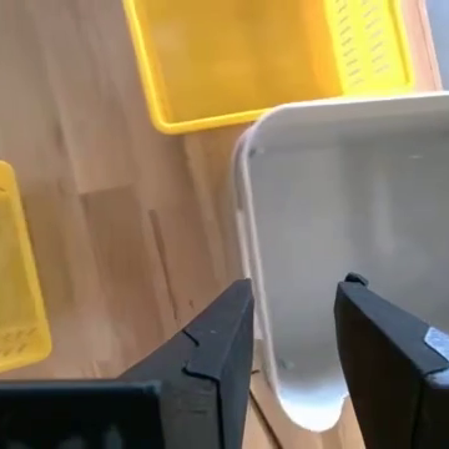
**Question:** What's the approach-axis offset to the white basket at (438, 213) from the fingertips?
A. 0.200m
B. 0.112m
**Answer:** A

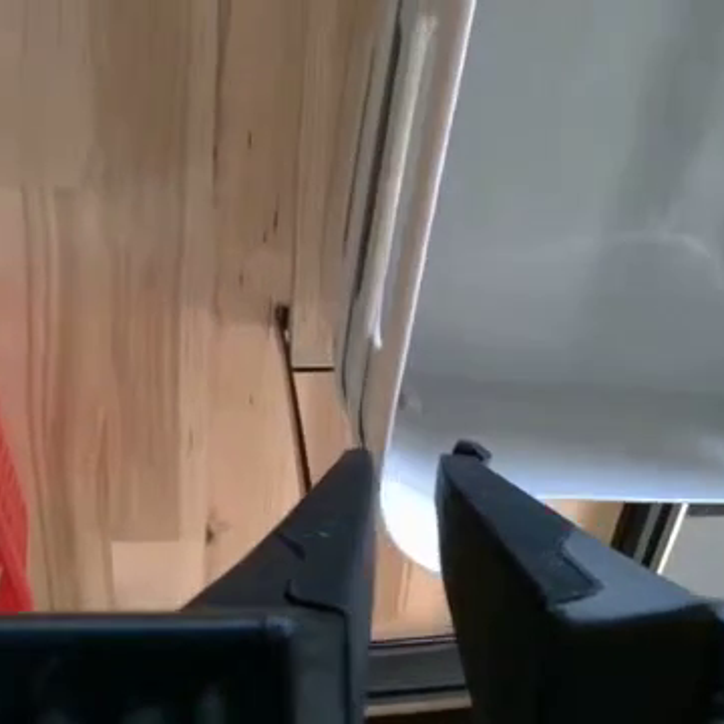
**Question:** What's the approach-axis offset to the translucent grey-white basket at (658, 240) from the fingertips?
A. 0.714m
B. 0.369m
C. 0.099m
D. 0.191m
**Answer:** D

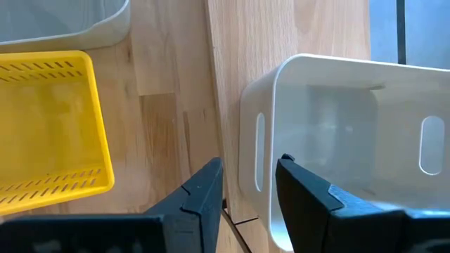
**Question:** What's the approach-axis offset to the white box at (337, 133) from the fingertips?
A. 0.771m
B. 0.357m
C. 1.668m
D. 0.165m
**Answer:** D

